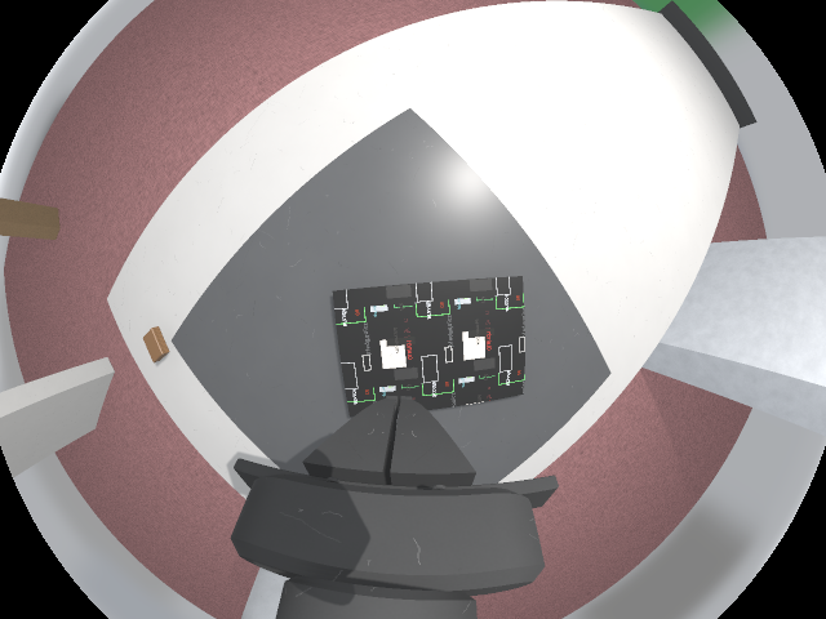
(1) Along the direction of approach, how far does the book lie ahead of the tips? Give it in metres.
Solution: 0.119 metres.
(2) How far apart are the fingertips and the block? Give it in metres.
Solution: 0.323 metres.
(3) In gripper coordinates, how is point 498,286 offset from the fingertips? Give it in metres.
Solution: 0.087 metres to the right / 0.009 metres up / 0.145 metres forward.
